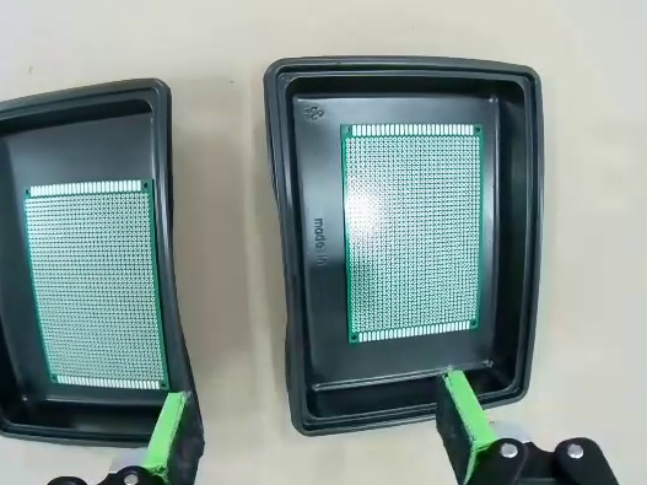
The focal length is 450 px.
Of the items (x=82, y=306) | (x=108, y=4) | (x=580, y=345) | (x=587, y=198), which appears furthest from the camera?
(x=580, y=345)

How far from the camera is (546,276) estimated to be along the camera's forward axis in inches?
9.91

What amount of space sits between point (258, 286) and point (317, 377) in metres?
0.063

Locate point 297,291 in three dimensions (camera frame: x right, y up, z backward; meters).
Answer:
(-0.012, -0.024, -0.213)

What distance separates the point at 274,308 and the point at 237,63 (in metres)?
0.129

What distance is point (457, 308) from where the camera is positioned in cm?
24.7

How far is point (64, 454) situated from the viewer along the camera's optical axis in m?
0.235

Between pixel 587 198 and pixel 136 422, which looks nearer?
pixel 136 422

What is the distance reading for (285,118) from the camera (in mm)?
191

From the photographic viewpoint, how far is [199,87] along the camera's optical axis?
0.208m

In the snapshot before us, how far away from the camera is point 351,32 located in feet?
0.695

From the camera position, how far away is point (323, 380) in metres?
0.245

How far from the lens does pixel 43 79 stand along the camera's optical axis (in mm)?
195

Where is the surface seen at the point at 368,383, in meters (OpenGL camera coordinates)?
(0.026, -0.082, -0.249)

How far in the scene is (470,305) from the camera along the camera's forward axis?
248mm

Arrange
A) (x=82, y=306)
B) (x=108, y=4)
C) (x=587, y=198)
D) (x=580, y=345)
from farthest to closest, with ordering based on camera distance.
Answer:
1. (x=580, y=345)
2. (x=587, y=198)
3. (x=82, y=306)
4. (x=108, y=4)

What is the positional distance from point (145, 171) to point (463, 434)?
7.35 inches

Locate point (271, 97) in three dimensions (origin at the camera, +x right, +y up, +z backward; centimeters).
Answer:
(-2.2, 6.3, -18.6)

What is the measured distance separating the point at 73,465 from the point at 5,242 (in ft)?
0.500

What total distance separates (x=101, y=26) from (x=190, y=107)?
0.230ft

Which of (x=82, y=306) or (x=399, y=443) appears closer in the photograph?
(x=82, y=306)

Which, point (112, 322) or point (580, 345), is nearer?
point (112, 322)

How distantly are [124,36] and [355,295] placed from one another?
185mm
